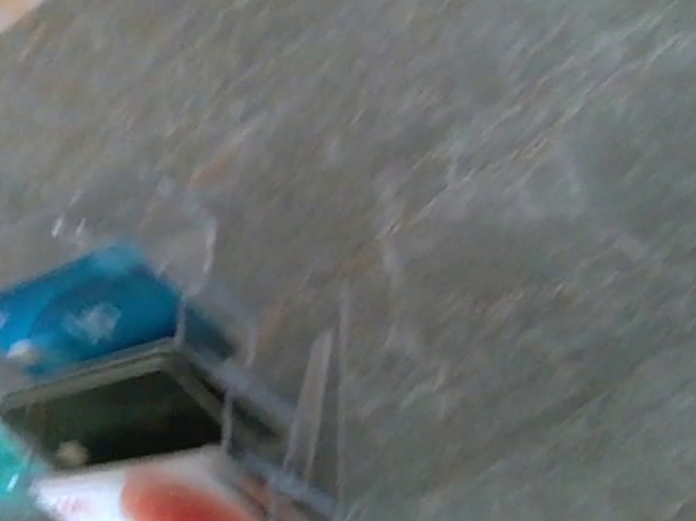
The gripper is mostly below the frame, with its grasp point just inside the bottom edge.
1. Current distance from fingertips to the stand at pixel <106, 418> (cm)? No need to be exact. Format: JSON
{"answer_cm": 17}
